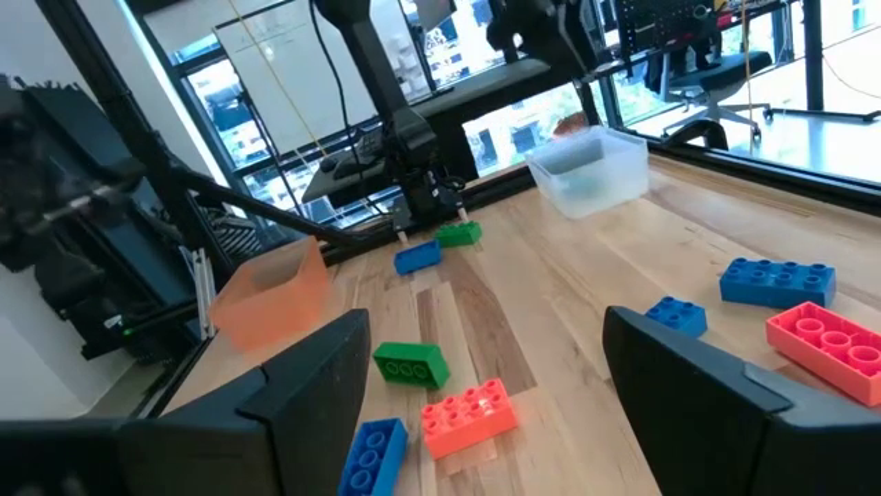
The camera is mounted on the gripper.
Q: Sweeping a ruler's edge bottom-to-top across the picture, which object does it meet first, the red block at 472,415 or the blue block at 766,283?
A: the red block
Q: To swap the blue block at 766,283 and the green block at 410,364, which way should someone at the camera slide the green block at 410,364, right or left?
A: right
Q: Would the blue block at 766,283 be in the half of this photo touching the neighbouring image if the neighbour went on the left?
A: no
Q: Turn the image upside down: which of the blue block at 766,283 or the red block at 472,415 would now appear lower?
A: the blue block
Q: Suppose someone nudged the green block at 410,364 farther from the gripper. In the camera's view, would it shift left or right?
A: left
